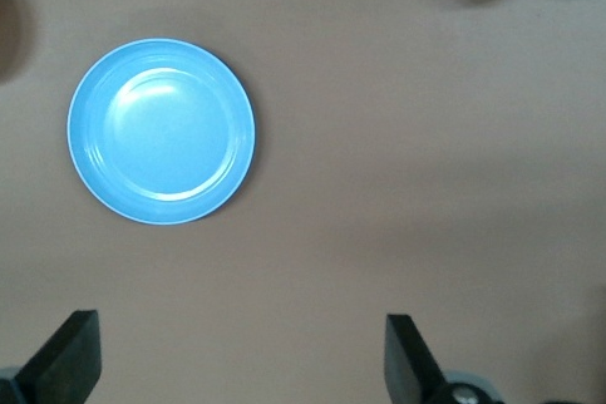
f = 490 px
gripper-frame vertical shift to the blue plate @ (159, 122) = 45mm up
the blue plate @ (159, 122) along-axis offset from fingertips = 379mm
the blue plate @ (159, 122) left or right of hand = left
